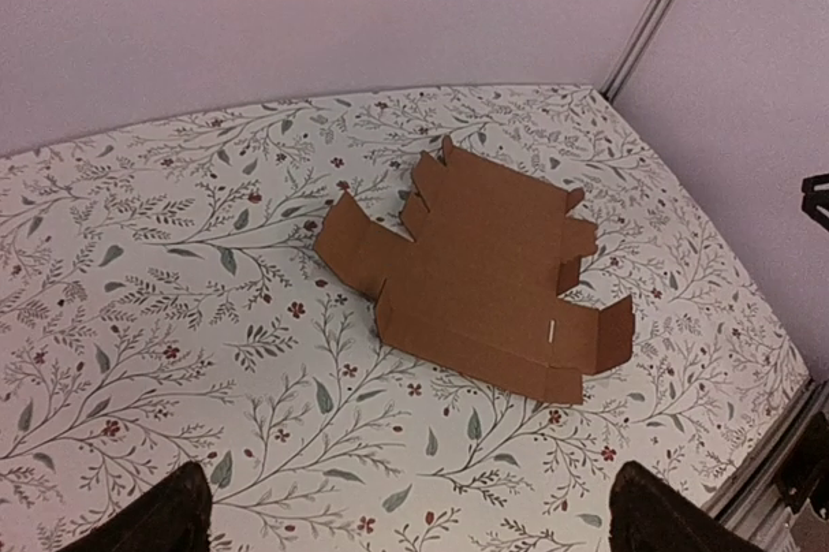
**Along the approach direction, how far must the gripper still advance to reach the cardboard at (466,291)? [cm] A rough figure will do. Leave out the unit.**
37

**how far left or right do the fingers have to go to be in line with the cardboard at (466,291)
[cm] A rough figure will do.**
6 to the right

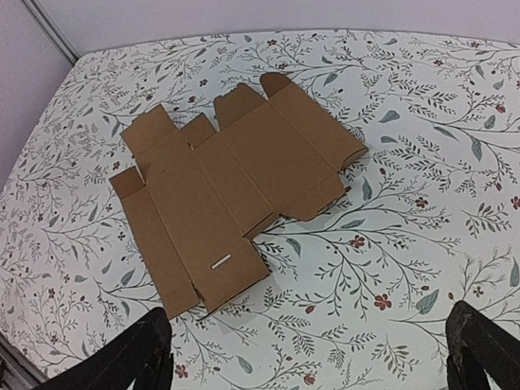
**Along the approach direction, how far must the gripper still advance to reach the cardboard at (211,186)? [cm] A rough figure will do. Leave out the unit.**
32

**how far left or right do the fingers have to go to be in line with the cardboard at (211,186)
[cm] A rough figure will do.**
13 to the left

